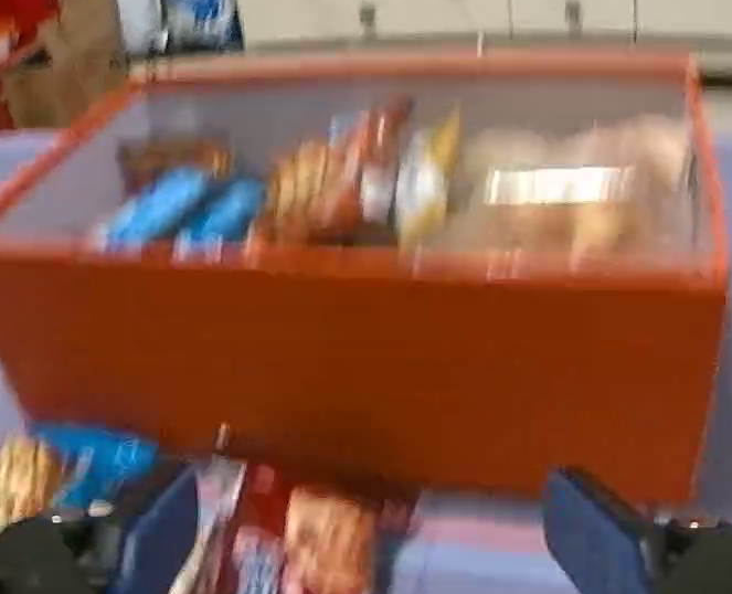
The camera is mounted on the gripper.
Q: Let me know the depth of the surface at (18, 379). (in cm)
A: 32.9 cm
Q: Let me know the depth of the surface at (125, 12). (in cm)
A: 173.7 cm
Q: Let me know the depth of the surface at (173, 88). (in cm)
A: 41.8 cm
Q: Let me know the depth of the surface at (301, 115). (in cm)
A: 40.5 cm
